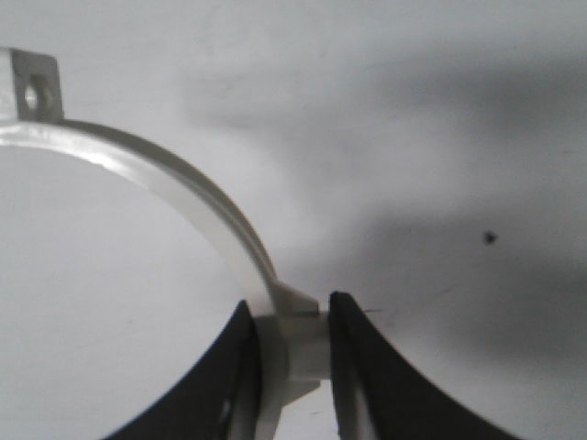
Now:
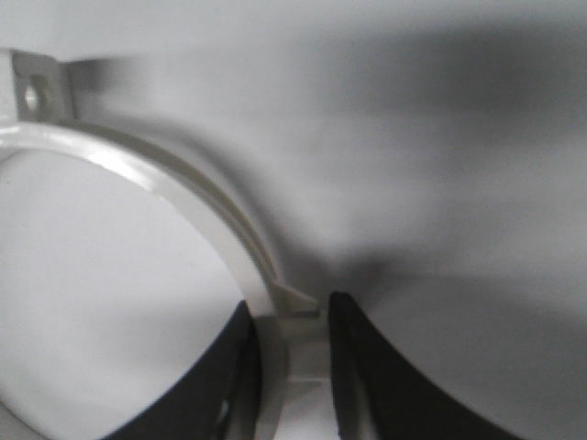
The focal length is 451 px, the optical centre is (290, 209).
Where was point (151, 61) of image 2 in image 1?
out of view
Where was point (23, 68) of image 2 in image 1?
moved
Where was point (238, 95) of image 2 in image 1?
out of view
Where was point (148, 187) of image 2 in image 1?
moved
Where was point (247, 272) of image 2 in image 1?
moved
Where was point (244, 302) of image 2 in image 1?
on the gripper
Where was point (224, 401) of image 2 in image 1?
on the gripper
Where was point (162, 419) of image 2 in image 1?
on the gripper
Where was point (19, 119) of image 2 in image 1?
moved
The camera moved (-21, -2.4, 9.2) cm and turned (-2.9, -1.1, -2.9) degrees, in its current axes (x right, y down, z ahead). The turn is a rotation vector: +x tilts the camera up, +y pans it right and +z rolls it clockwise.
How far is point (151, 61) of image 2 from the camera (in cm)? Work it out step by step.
Same point in image 1: out of view, so can't triangulate
Depth by eye ≈ 12.2 cm
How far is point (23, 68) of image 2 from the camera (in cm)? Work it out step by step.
Same point in image 1: it moved, so can't triangulate
Depth by eye ≈ 10.5 cm
